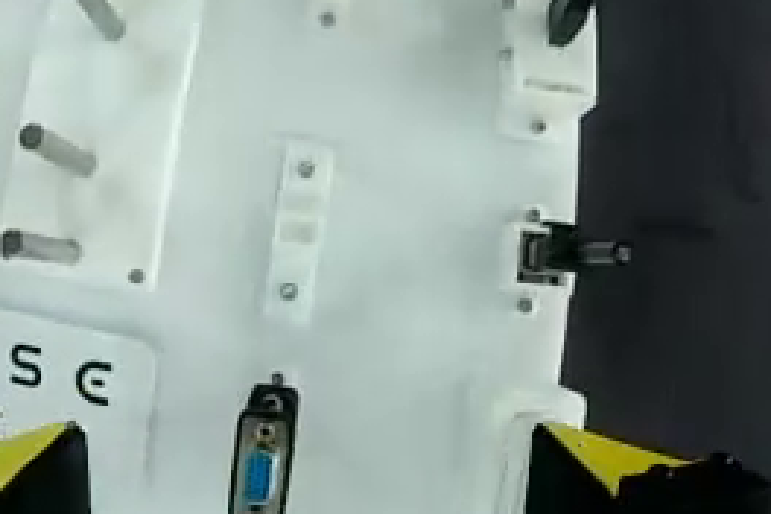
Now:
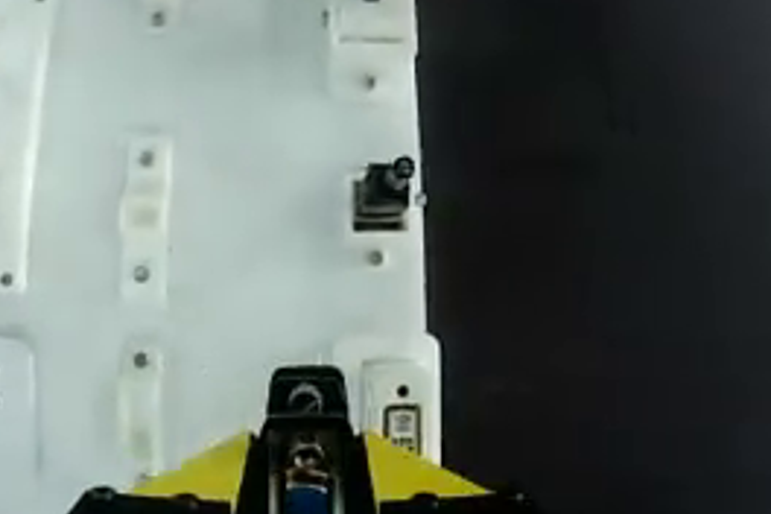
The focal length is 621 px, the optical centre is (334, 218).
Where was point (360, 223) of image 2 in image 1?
[524, 275]
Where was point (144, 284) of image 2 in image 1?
[290, 303]
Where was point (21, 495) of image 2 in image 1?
[126, 499]
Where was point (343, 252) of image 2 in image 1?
[495, 297]
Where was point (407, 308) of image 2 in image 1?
[546, 358]
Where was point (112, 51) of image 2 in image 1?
[273, 46]
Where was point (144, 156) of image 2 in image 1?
[303, 166]
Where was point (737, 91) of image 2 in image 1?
out of view
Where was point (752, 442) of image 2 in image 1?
out of view
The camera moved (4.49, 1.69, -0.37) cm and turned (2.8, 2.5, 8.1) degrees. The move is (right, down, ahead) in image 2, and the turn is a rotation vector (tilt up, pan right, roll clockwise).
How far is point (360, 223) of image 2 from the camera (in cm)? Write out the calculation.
In image 1: (524, 275)
Lens distortion: too large to triangulate
Depth by eye ≈ 19.1 cm
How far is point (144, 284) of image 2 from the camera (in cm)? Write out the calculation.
In image 1: (290, 303)
Lens distortion: small
With the camera's turn undone = (290, 303) rotated by (-2.8, -2.5, -8.1) degrees = (277, 342)
Shift in x = 277 − 144 = 133 px
Pixels from centre = 277 − 334 = -57 px
Depth = (focal length × move right − pixels from centre × move ahead) ÷ shift = (621 × 4.49 − (-57) × (-0.37)) ÷ 133 = (2788.29 − 21.09) ÷ 133 = 2767.2 ÷ 133 = 20.8 cm
